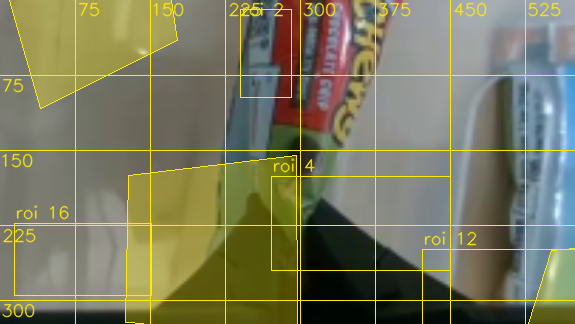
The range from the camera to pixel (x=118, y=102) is 124 millimetres.
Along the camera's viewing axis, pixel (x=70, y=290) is 128 millimetres out.
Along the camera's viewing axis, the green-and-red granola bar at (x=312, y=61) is 85 millimetres out.
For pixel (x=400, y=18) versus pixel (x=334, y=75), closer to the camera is pixel (x=334, y=75).
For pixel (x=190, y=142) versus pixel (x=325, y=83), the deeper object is pixel (x=190, y=142).
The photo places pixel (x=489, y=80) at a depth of 152 millimetres.
